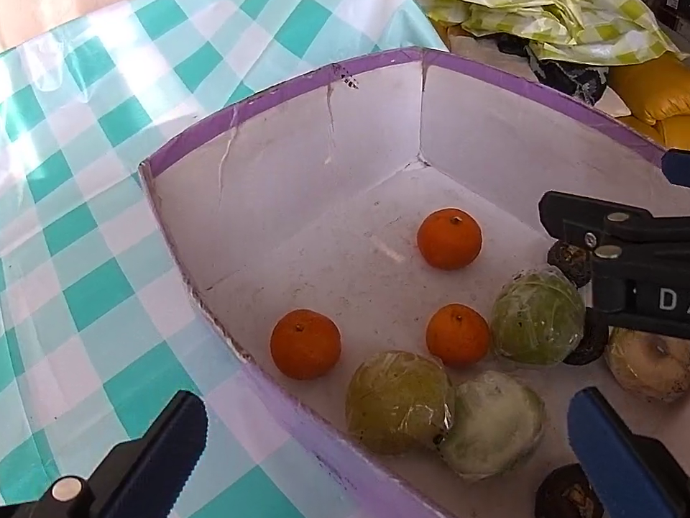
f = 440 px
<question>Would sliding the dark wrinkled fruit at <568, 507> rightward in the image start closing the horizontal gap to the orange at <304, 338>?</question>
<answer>no</answer>
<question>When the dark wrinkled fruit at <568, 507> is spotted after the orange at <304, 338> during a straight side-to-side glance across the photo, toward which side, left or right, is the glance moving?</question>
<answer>right</answer>
